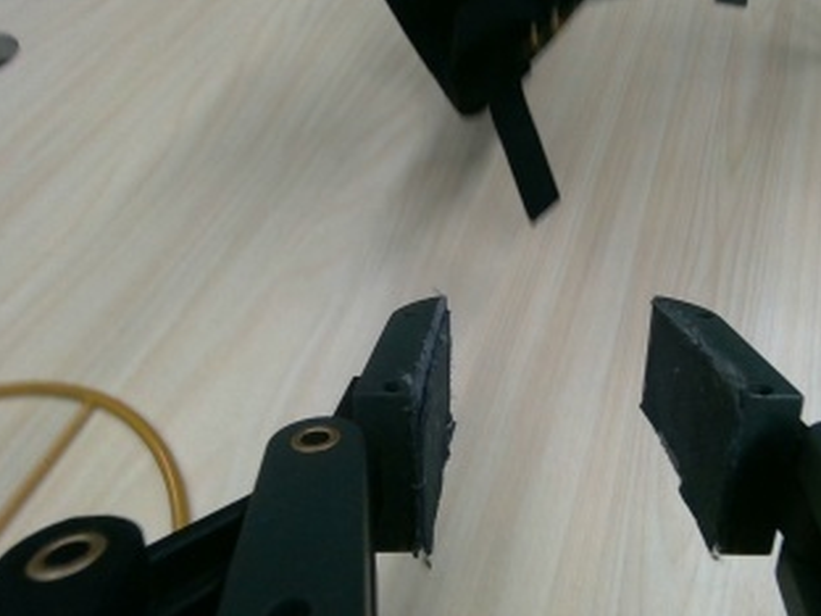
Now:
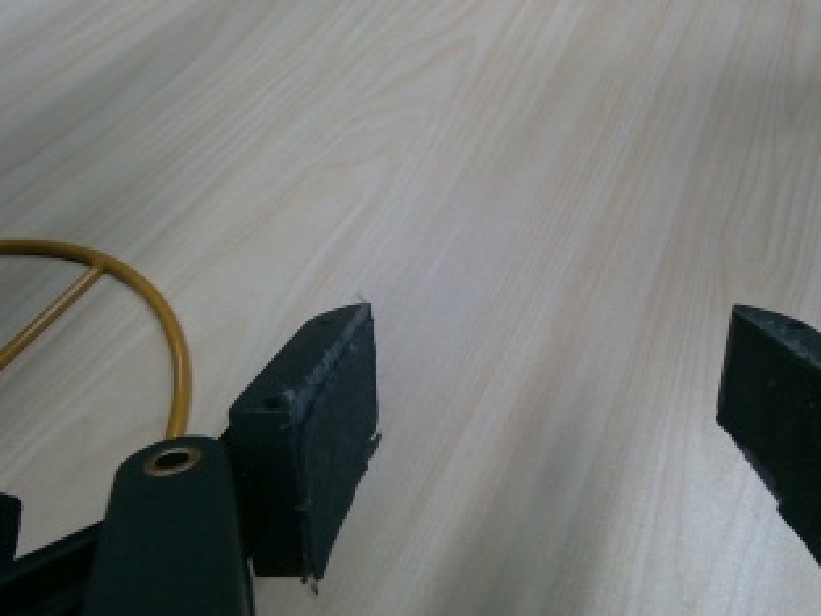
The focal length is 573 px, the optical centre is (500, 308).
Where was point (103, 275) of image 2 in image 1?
[94, 410]
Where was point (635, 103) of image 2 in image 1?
[584, 175]
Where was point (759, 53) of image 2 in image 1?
[700, 107]
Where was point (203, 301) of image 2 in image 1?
[192, 428]
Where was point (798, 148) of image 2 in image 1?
[740, 208]
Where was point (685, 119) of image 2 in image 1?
[632, 188]
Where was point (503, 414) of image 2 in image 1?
[477, 515]
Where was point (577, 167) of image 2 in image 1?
[532, 250]
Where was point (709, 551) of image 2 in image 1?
out of view
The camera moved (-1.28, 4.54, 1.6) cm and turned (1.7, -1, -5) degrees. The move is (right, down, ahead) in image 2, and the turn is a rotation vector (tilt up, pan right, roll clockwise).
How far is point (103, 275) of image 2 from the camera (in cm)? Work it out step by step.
In image 1: (94, 410)
Lens distortion: small
Without the rotation = (94, 410) rotated by (-1.7, 1, 5) degrees = (99, 391)
Disparity in y = 391 - 275 = 116 px
Pixels from centre = 391 - 308 = 83 px
Depth = (focal length · move down - pixels from centre · move ahead) / disparity = (573 · 4.54 - 83 · 1.6) / 116 = (2601.42 - 132.8) / 116 = 2468.62 / 116 = 21.3 cm
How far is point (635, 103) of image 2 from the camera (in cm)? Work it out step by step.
In image 1: (584, 175)
Lens distortion: small
Without the rotation = (584, 175) rotated by (-1.7, 1, 5) degrees = (604, 201)
Disparity in y = 201 - 103 = 98 px
Pixels from centre = 201 - 308 = -107 px
Depth = (focal length · move down - pixels from centre · move ahead) / disparity = (573 · 4.54 - (-107) · 1.6) / 98 = (2601.42 - (-171.2)) / 98 = 2772.62 / 98 = 28.3 cm
